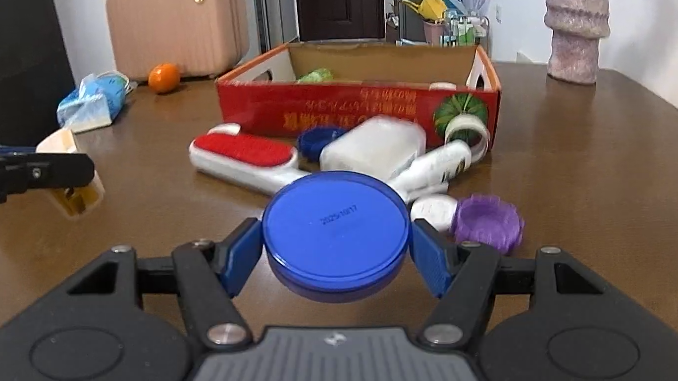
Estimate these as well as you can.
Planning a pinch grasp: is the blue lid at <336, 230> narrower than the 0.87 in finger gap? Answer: no
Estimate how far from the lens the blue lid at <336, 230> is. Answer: Around 13.2 cm.
